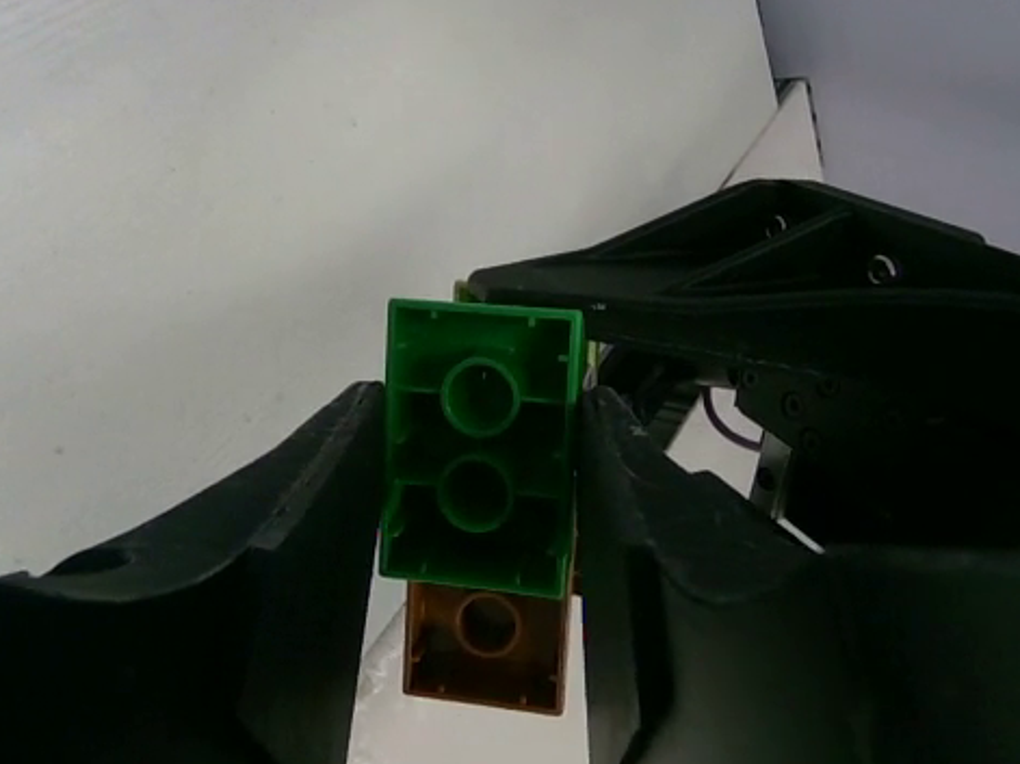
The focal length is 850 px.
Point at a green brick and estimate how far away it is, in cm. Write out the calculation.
Location: (486, 379)
Opposite edges: (471, 587), (488, 306)
Apparent size = sqrt((488 - 471)^2 + (587 - 306)^2) = 282 px
Real size ≈ 4.7 cm
Depth = focal length * real size / apparent size = 850 * 4.7 / 282 = 14.2 cm
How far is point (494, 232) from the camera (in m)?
0.461
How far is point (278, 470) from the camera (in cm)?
10.1
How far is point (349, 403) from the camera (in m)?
0.132
